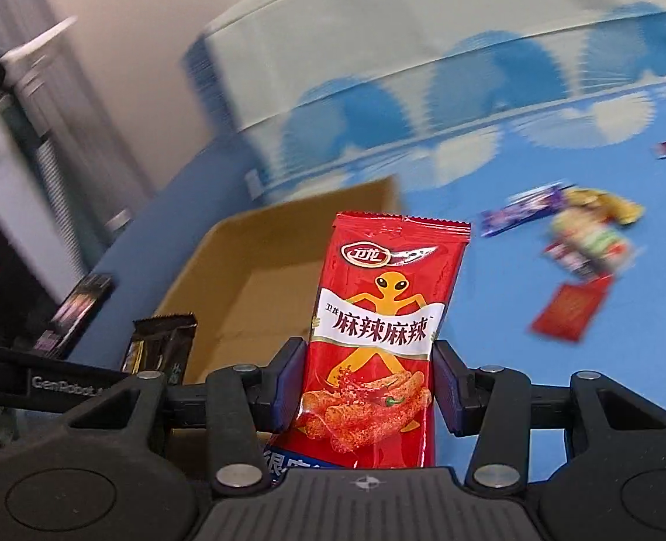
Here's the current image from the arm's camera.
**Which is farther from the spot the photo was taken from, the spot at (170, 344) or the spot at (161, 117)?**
spot at (161, 117)

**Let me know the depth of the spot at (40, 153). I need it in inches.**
31.4

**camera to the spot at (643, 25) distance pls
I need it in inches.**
21.1

